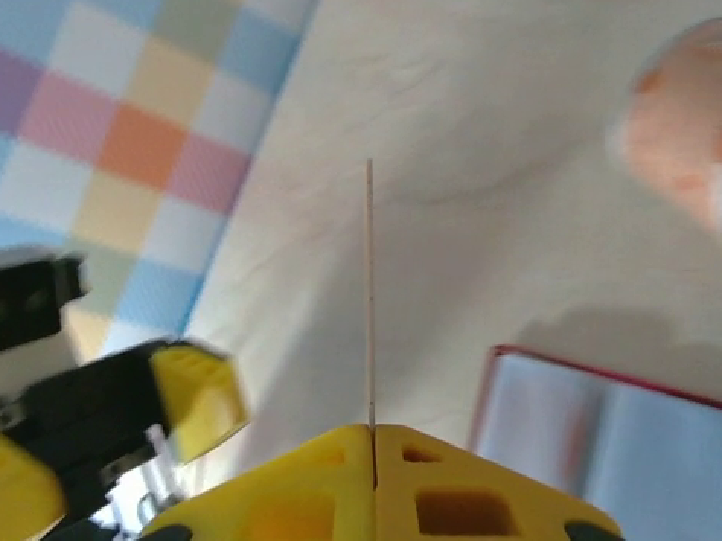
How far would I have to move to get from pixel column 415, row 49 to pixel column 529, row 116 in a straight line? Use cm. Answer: It's about 18 cm.
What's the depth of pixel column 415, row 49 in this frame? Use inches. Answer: Roughly 20 in from the viewpoint.
